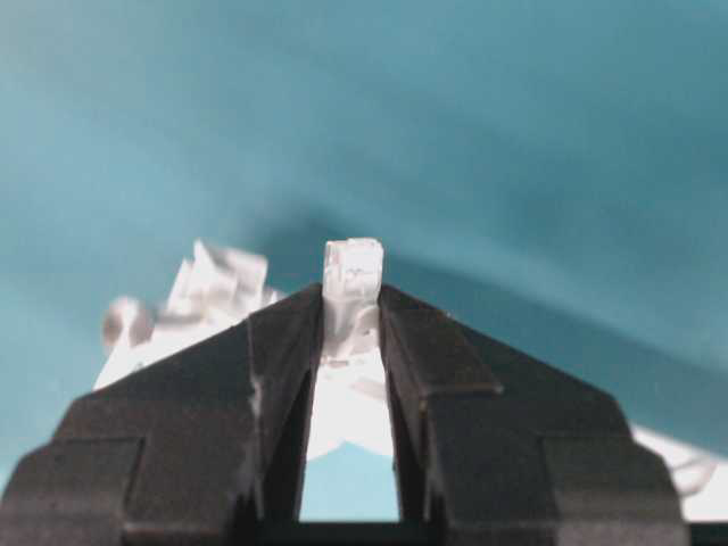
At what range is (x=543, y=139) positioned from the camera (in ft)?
0.71

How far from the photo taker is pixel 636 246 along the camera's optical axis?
212 mm

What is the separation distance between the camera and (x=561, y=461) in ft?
0.24

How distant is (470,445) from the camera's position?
76 mm

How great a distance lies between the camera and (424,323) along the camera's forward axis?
0.12m

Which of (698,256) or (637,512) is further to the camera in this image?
(698,256)

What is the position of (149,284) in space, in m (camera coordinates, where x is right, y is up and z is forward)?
(-0.066, 0.000, 0.232)

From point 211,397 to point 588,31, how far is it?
18.1 centimetres

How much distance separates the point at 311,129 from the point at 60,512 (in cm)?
17.6

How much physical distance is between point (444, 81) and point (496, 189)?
0.04 meters

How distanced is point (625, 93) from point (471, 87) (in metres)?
0.04

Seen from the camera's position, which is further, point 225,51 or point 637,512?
point 225,51

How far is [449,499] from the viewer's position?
2.70 inches

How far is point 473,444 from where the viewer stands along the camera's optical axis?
0.08 metres

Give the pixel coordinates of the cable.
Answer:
[354, 274]

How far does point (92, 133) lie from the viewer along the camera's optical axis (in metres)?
0.24

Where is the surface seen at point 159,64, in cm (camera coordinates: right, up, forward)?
(-6.4, 7.0, 23.7)
